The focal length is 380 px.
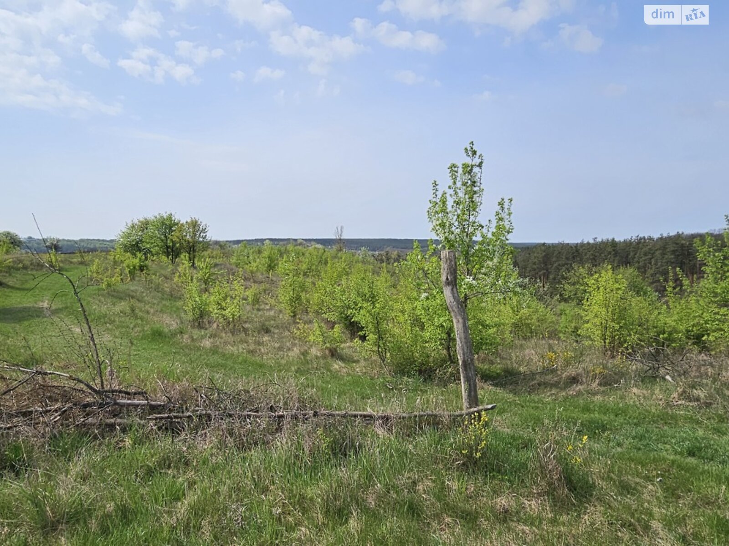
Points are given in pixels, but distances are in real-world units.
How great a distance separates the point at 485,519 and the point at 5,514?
3855 millimetres

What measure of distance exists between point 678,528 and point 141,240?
45.7 metres

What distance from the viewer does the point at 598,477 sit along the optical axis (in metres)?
3.68

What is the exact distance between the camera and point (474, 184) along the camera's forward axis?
9.01 meters

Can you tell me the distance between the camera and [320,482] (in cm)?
337

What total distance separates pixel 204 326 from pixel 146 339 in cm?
296

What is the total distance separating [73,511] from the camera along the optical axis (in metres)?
2.99

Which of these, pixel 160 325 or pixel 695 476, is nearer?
pixel 695 476

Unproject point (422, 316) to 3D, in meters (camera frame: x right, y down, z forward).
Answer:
(1.53, 1.15, 9.94)

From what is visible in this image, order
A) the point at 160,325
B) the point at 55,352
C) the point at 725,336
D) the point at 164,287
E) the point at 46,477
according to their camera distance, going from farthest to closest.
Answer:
the point at 164,287 > the point at 160,325 > the point at 725,336 > the point at 55,352 > the point at 46,477

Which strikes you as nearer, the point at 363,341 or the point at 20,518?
the point at 20,518

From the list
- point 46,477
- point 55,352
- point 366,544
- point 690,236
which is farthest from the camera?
point 690,236

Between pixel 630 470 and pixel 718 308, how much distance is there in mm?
10634

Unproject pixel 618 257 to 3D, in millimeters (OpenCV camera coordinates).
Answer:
(44492, -2669, 65625)

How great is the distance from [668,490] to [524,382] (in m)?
6.20

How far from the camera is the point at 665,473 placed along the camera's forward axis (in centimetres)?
400

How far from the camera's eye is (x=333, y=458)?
3.87 metres

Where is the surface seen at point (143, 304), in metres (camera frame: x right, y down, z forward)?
(-11.48, 1.62, 19.48)

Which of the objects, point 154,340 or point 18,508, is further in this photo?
point 154,340

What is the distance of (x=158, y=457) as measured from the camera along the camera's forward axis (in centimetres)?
390

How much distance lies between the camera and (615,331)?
1249 cm

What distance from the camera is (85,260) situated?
41.4m

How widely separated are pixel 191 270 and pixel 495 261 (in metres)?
23.9
